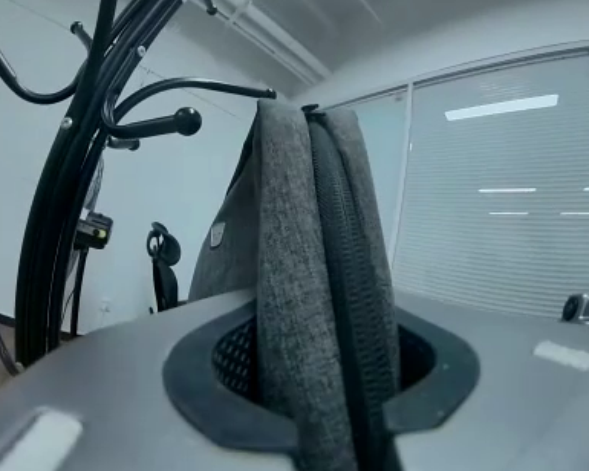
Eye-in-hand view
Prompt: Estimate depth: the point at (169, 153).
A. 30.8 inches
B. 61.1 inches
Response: B

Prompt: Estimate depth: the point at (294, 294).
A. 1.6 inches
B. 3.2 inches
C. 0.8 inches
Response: B

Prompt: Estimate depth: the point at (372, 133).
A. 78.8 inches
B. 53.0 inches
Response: B

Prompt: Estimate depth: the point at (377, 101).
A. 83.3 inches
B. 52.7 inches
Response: B

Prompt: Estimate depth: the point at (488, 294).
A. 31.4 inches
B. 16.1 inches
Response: A

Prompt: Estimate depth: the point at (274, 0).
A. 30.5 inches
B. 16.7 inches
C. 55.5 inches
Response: C

